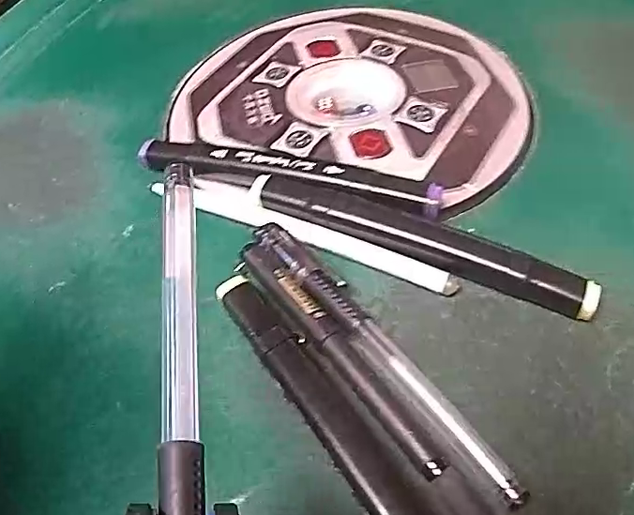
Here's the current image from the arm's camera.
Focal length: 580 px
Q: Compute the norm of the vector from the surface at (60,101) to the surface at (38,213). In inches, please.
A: 4.2 in
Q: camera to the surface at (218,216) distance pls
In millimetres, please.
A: 256 mm
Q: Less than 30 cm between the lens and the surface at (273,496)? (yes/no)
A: yes
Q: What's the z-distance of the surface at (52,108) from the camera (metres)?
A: 0.342 m
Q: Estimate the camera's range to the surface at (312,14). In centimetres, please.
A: 36.2 cm
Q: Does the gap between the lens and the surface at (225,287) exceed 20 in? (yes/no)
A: no
